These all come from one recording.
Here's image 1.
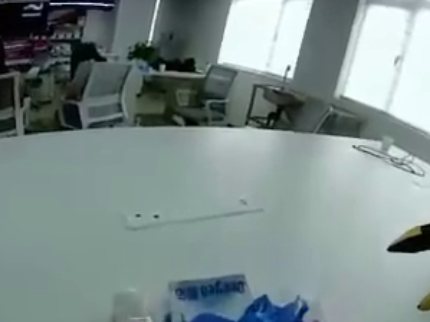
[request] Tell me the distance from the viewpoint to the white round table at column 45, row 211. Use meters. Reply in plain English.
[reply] The white round table at column 45, row 211 lies at roughly 0.49 meters from the camera.
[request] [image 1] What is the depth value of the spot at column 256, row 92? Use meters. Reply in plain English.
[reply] The estimated depth of the spot at column 256, row 92 from the camera is 3.50 meters.
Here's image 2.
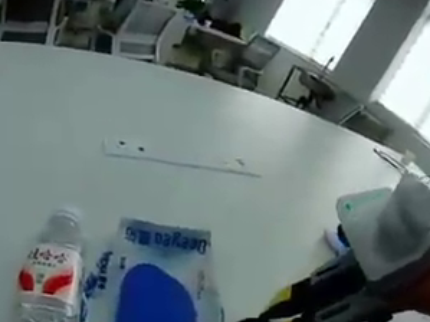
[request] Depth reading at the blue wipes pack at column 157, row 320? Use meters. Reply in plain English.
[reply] From the viewpoint of this photo, the blue wipes pack at column 157, row 320 is 0.23 meters away.
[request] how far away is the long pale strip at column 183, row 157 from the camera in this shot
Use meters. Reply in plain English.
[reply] In this image, the depth of the long pale strip at column 183, row 157 is roughly 0.52 meters.
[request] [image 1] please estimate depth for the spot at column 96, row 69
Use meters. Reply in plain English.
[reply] Relative to the camera, the spot at column 96, row 69 sits at a depth of 2.20 meters.
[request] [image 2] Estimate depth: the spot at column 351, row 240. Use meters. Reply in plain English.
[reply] The distance between the lens and the spot at column 351, row 240 is 0.20 meters.
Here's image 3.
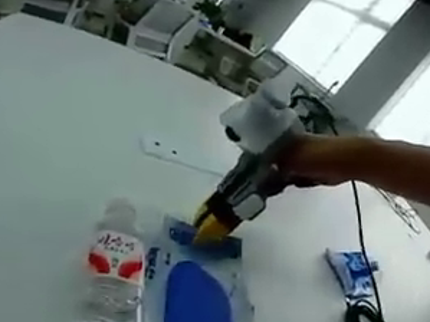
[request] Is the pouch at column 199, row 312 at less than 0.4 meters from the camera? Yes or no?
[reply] yes
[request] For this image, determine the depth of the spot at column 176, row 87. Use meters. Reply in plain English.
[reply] In this image, the depth of the spot at column 176, row 87 is roughly 0.84 meters.
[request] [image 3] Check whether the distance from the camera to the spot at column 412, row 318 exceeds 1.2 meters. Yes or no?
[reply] no
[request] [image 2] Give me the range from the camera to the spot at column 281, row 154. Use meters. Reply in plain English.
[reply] In camera coordinates, the spot at column 281, row 154 has a depth of 0.71 meters.
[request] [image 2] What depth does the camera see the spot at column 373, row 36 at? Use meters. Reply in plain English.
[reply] The depth of the spot at column 373, row 36 is 2.70 meters.
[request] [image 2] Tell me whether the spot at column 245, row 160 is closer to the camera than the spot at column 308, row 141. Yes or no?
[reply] yes
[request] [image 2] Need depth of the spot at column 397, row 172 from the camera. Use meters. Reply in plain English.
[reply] The distance from the camera to the spot at column 397, row 172 is 1.21 meters.
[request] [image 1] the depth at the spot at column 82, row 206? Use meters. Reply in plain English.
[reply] The camera is separated from the spot at column 82, row 206 by 0.53 meters.
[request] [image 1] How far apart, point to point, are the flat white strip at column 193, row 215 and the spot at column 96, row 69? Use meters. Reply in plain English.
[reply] A straight line from the flat white strip at column 193, row 215 to the spot at column 96, row 69 would be 2.05 meters long.
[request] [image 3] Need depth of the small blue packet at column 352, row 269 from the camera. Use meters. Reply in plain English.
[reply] Relative to the camera, the small blue packet at column 352, row 269 sits at a depth of 0.48 meters.
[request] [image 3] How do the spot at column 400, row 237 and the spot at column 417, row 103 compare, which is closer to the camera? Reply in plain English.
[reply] Of the spot at column 417, row 103 and the spot at column 400, row 237, the one nearer the lens is the spot at column 400, row 237.
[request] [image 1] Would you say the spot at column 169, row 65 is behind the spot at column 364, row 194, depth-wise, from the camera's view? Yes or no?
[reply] yes
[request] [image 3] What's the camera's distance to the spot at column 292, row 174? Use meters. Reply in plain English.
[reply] The z-distance from the camera to the spot at column 292, row 174 is 0.33 meters.
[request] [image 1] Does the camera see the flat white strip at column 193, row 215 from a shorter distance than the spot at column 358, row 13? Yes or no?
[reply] yes
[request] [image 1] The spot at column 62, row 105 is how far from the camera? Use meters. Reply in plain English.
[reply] The spot at column 62, row 105 has a depth from the camera of 2.36 meters.
